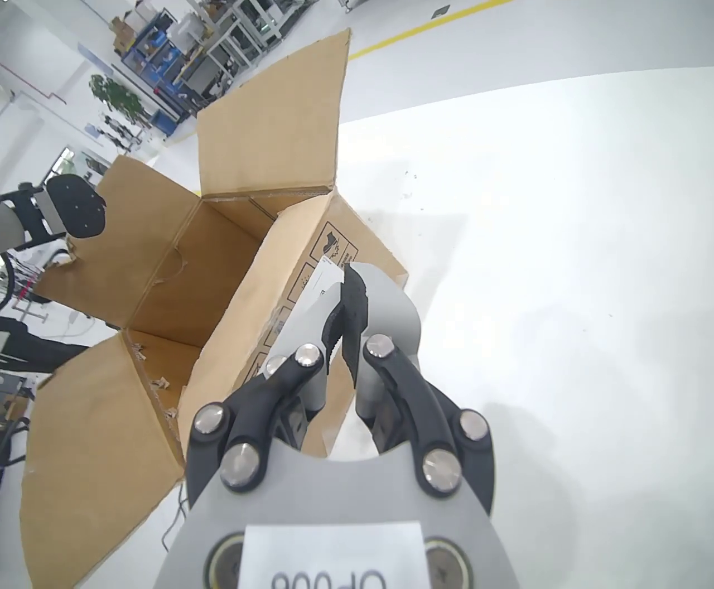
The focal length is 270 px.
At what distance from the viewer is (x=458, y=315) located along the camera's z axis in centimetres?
27.6

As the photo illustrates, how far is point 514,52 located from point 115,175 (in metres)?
1.77

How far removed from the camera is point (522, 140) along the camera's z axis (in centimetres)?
31.1

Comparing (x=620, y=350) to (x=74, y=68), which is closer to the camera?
(x=620, y=350)

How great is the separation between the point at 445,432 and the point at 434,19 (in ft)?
8.69

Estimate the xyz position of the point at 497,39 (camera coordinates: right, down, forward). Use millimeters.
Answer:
(830, -1337, 1328)

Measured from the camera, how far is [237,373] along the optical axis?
196 mm

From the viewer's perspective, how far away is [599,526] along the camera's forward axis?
0.515ft

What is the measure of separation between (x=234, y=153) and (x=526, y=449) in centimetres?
42.3

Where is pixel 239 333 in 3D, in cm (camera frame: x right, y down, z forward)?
(-9.2, 4.3, 22.7)

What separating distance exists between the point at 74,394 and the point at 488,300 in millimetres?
442

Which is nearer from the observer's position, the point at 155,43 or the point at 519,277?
the point at 519,277

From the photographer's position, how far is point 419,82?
152.6 centimetres

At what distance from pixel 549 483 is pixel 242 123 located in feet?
1.47

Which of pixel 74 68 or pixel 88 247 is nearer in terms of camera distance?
pixel 88 247

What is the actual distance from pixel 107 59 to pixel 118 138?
131.0cm

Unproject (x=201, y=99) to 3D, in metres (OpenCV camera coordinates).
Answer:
(-2.356, -3.014, 4.189)

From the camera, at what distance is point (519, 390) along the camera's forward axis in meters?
0.22

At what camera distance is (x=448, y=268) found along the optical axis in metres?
0.30

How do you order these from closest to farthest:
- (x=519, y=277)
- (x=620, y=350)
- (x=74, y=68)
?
(x=620, y=350) < (x=519, y=277) < (x=74, y=68)

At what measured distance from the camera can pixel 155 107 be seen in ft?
15.85

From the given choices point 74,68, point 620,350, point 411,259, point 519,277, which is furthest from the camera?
point 74,68

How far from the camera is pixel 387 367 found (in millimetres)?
76
